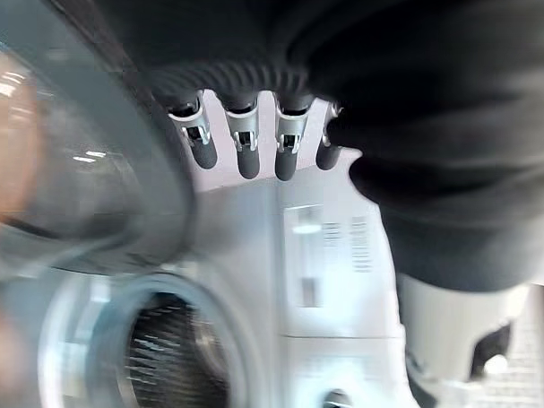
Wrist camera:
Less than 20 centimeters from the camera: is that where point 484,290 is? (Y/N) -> Y
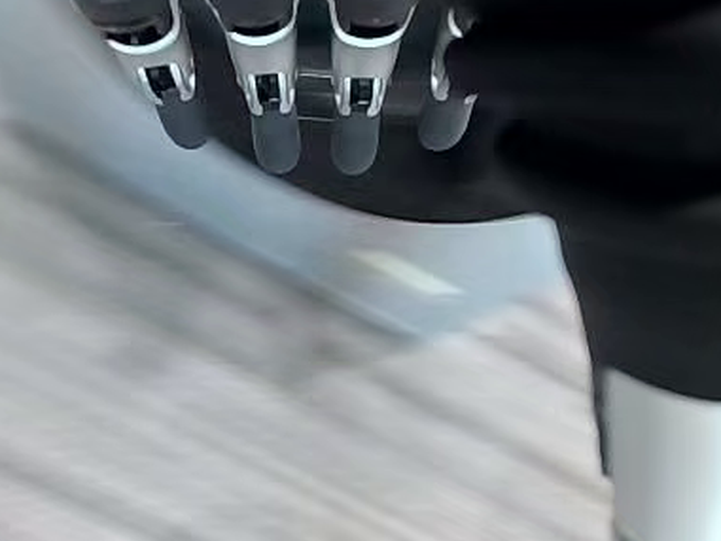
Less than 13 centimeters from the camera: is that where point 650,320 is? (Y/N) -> Y
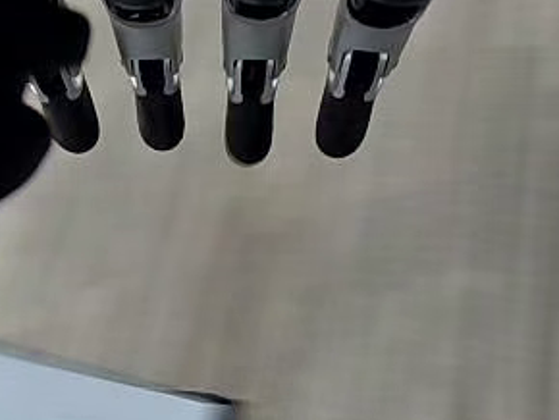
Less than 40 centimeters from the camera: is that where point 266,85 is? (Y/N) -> Y
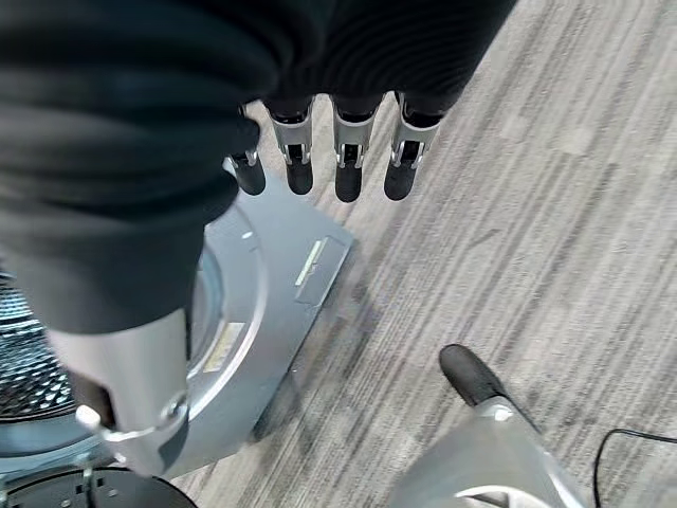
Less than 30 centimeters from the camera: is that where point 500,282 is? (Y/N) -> N
